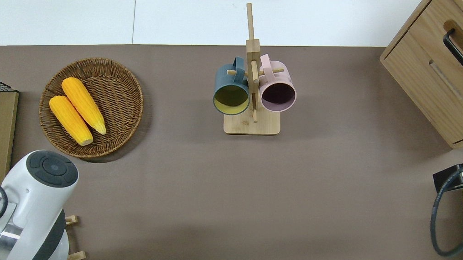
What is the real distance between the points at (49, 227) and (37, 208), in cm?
3.2
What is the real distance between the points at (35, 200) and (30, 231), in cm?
4.1
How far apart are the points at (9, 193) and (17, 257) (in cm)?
10.3
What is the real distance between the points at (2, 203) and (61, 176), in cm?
7.6
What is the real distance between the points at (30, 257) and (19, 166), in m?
0.132
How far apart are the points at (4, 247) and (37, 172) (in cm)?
10.4
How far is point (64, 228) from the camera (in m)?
0.483
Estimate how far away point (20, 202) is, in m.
0.439
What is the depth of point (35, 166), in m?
0.445
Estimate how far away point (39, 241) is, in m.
0.433
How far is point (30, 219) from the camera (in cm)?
43.0
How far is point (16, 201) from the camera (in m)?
0.459
